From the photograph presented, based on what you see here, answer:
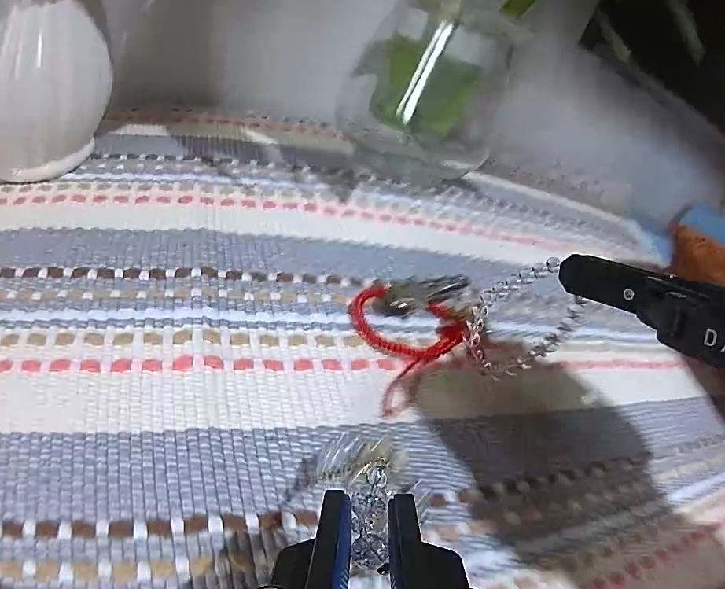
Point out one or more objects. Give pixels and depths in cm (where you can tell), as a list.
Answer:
- red cord bracelet (404, 333)
- striped woven mat (70, 329): 18.0 cm
- white ribbed vase (38, 77): 20.3 cm
- grey metal charm (420, 297): 24.9 cm
- clear beaded chain (522, 321)
- glass vase (432, 85)

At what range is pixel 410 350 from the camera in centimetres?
23.1

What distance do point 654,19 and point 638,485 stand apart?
350 millimetres

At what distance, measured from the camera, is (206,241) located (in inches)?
9.76

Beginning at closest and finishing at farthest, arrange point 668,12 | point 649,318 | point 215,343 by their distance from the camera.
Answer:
1. point 649,318
2. point 215,343
3. point 668,12

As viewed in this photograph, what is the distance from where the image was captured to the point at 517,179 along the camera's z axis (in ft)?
1.555

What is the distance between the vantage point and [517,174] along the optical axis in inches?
19.07

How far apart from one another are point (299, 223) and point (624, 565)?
0.828ft

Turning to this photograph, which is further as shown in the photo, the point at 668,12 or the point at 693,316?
the point at 668,12

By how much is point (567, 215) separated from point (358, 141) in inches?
9.09

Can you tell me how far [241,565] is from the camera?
0.132 metres

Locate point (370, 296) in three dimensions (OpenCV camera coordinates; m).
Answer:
(0.004, 0.001, 0.254)

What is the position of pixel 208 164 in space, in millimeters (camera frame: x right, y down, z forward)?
(-103, -90, 310)

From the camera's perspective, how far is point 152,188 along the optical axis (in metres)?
0.273

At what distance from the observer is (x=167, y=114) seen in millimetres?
357

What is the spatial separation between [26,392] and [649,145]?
0.650 m

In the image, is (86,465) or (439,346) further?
(439,346)

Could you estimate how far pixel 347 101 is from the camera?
0.361 metres
